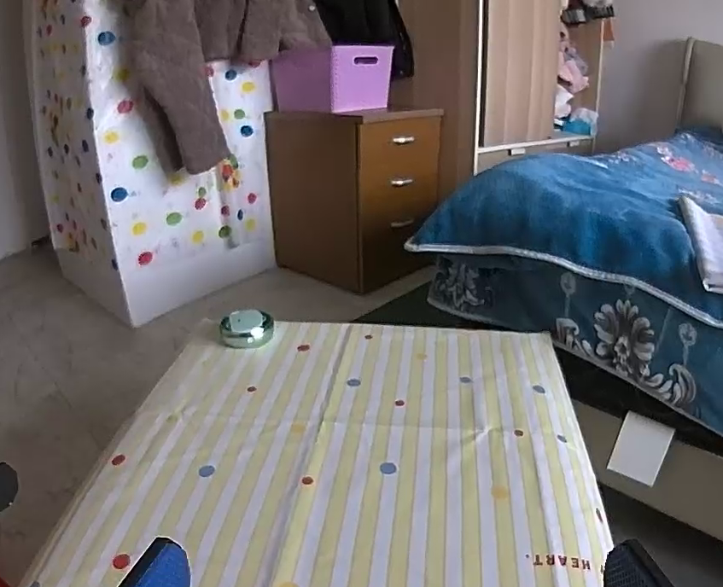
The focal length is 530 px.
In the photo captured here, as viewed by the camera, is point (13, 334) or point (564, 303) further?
point (13, 334)

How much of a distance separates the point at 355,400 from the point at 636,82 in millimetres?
2530

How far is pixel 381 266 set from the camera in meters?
1.767

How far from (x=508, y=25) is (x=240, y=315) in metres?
1.532

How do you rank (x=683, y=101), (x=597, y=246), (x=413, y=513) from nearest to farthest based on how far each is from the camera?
1. (x=413, y=513)
2. (x=597, y=246)
3. (x=683, y=101)

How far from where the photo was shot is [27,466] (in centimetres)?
104.4

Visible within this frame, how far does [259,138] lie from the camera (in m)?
1.786

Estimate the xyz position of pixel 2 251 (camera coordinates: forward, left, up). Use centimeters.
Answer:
(259.3, 210.1, 36.1)

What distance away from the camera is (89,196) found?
1539 millimetres

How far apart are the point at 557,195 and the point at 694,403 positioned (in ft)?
1.098

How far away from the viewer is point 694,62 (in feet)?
6.406

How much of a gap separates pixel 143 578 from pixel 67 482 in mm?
1157

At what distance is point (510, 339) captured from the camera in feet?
2.105

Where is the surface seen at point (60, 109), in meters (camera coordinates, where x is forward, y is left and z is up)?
(1.544, 1.034, 0.688)

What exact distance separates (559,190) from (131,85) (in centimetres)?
127.8

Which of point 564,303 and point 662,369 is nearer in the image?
point 662,369

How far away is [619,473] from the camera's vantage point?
709 mm

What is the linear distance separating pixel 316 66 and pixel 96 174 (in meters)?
0.739

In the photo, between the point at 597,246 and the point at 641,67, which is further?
the point at 641,67

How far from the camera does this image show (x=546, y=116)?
6.648ft

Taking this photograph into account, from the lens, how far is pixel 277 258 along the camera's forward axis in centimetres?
198.4

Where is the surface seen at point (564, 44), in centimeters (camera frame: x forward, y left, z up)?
(216.2, -90.8, 121.7)

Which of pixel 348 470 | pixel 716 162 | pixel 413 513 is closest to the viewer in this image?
pixel 413 513
